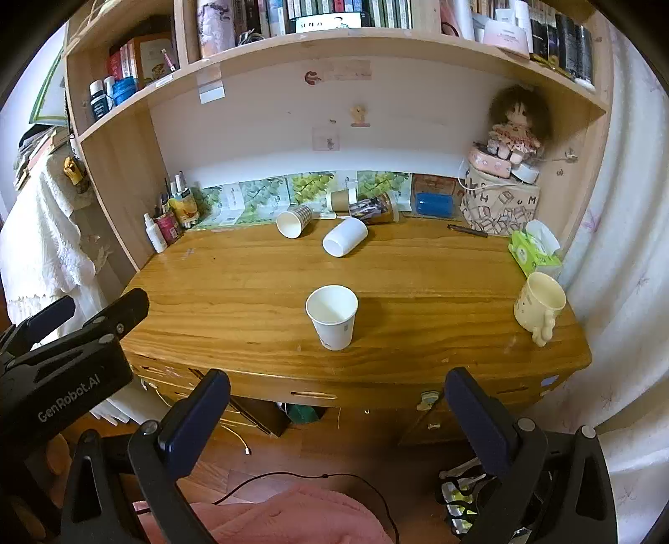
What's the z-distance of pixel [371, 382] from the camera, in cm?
That's 36.2 cm.

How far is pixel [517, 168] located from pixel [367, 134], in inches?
About 15.8 in.

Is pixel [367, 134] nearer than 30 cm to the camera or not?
No.

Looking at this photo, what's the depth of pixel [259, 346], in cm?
Close to 41.5 cm.

